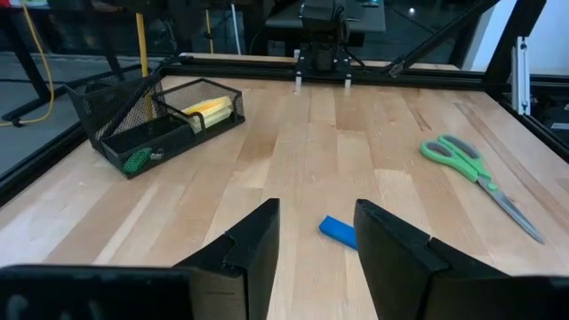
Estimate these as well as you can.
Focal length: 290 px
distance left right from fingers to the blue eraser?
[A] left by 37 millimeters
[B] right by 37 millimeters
B
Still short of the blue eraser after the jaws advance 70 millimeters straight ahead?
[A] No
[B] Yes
B
